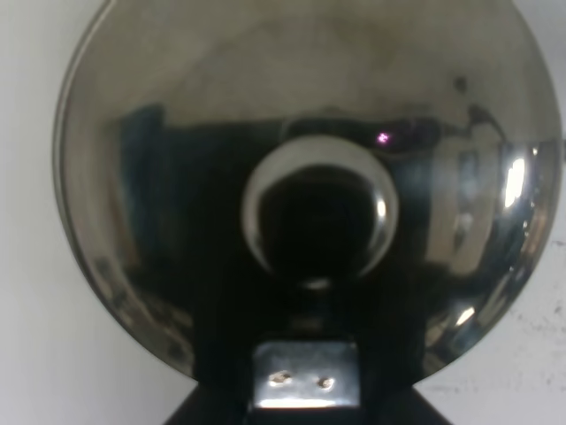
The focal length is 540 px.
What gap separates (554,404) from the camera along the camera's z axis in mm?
174

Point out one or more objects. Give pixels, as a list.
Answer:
- shiny round steel teapot (169, 169)
